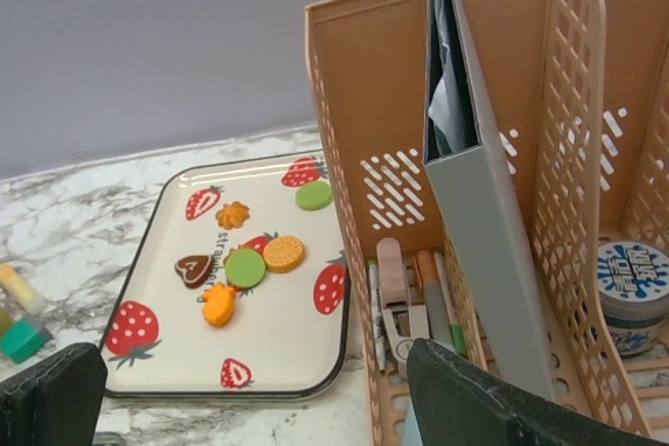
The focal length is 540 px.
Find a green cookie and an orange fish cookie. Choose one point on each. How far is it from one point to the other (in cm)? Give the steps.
Green cookie: pixel (246, 268), depth: about 59.2 cm
Orange fish cookie: pixel (283, 252), depth: about 59.3 cm
Offset across the image: about 4.4 cm
Depth offset = 59.3 - 59.2 = 0.1 cm
Total distance = sqrt(offset across the image^2 + depth offset^2) = sqrt(4.4^2 + 0.1^2) = 4.4 cm
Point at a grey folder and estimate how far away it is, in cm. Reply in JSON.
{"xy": [465, 162], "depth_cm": 17.6}
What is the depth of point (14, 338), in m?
0.61
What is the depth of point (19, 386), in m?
0.11
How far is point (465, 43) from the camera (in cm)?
23.0
